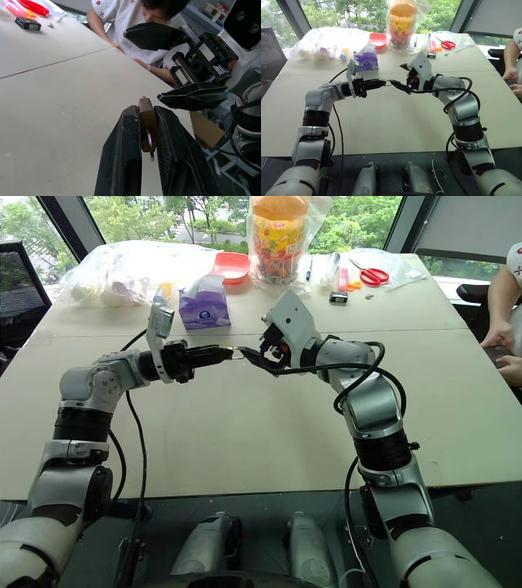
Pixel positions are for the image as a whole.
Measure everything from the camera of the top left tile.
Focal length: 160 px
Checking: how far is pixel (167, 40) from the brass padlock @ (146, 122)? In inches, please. Approximately 4.3 in
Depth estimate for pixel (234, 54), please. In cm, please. Approximately 14.8 cm
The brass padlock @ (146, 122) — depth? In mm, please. Approximately 86 mm
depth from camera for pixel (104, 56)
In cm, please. Approximately 52.7 cm
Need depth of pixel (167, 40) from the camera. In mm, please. Approximately 163 mm
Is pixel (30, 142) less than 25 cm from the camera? Yes
